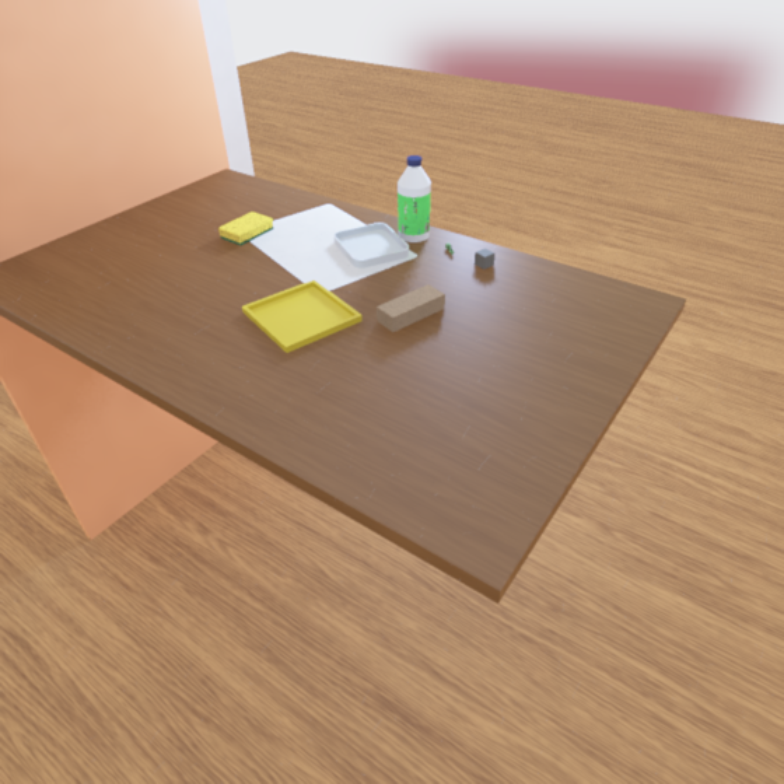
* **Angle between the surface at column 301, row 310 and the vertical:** 90 degrees
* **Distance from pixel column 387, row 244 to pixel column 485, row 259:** 9 inches
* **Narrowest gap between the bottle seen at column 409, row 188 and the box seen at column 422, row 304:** 9 inches
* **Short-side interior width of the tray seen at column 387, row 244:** 5 inches
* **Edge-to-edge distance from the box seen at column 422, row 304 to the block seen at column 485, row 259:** 6 inches
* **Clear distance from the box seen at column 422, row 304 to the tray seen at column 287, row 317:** 1 inch
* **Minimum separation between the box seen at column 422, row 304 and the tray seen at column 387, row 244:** 6 inches
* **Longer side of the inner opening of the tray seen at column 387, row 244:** 5 inches
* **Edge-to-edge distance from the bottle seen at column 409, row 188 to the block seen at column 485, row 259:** 6 inches
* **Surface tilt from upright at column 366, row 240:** 89 degrees
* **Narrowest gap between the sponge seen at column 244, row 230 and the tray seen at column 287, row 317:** 9 inches
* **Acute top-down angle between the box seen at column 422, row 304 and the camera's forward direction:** 53 degrees
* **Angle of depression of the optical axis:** 40 degrees
